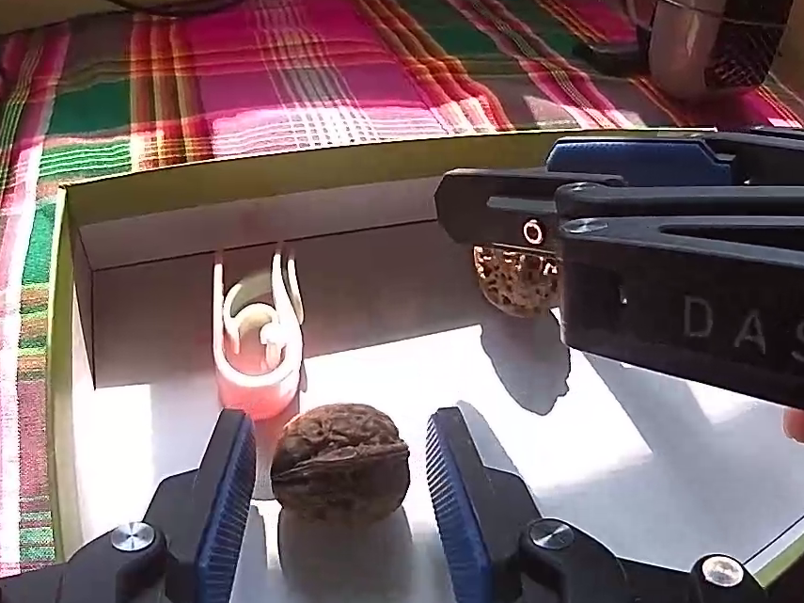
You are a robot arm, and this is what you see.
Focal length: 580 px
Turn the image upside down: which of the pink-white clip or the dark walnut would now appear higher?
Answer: the dark walnut
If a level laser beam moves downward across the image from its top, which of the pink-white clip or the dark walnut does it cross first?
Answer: the pink-white clip
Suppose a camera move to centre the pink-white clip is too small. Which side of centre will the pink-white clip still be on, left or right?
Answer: left
